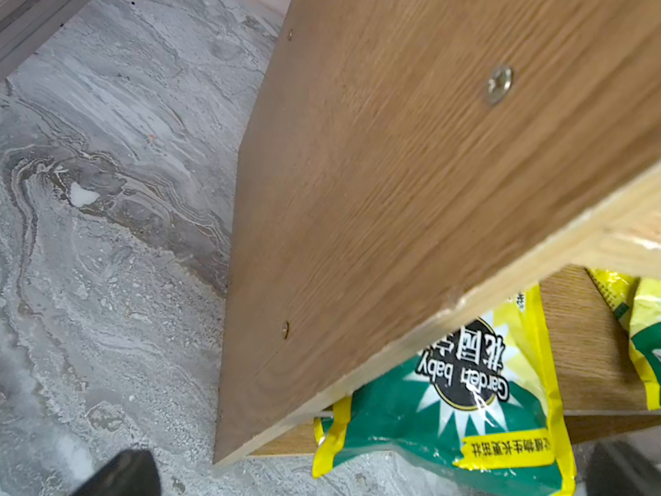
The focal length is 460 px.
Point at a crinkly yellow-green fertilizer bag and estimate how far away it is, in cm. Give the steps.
Location: (464, 408)
Opposite edges: (318, 446), (560, 396)
Size in the image = √((560 - 318)² + (446 - 396)²) = 247 px
Physical size ≈ 10.9 cm
Depth = focal length × physical size / size in the image = 460 × 10.9 / 247 = 20.3 cm
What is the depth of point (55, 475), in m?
0.275
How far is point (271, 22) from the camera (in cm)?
56.3
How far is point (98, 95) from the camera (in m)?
0.410
